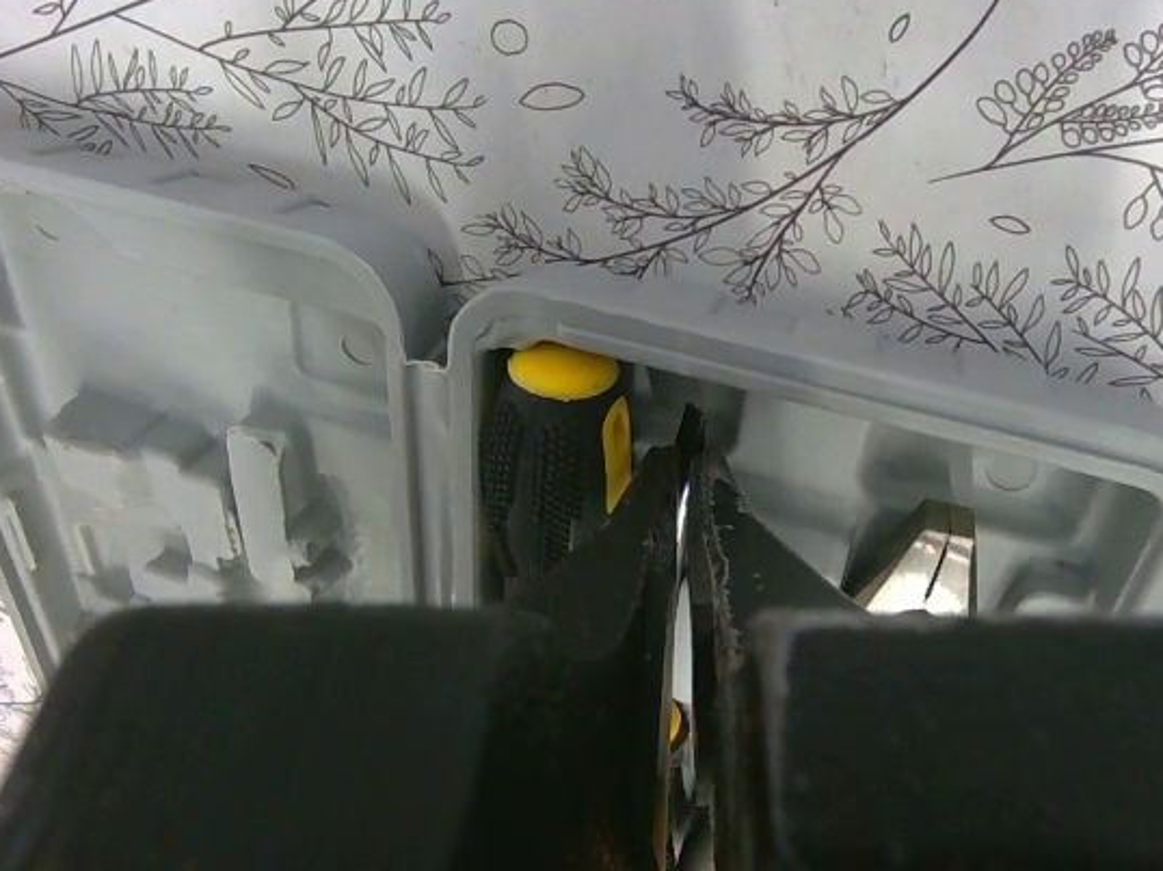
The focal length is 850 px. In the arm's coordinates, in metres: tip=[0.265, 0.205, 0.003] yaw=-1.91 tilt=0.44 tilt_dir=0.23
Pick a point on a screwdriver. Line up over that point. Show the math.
Screwdriver: at (556, 433)
Where the gripper would land: (699, 438)
Gap right in the picture ~ -0.019 m
Gap up in the picture ~ 0.010 m
Picture right, in the arm's axes = (cos(yaw), sin(yaw)) = (cos(-1.91), sin(-1.91)) = (-0.333, -0.943)
Picture up, in the arm's axes = (-sin(yaw), cos(yaw)) = (0.943, -0.333)
Move = gap right * picture right + gap up * picture up = -0.019 * (-0.333, -0.943) + 0.010 * (0.943, -0.333) = (0.016, 0.015) m
Goal = tip + move = (0.265, 0.205) + (0.016, 0.015) = (0.281, 0.220) m
Distance to move = sqrt(0.016**2 + 0.015**2) = 0.022 m
Lined up already (within 0.02 m)? 0.022 >= 0.02, so no
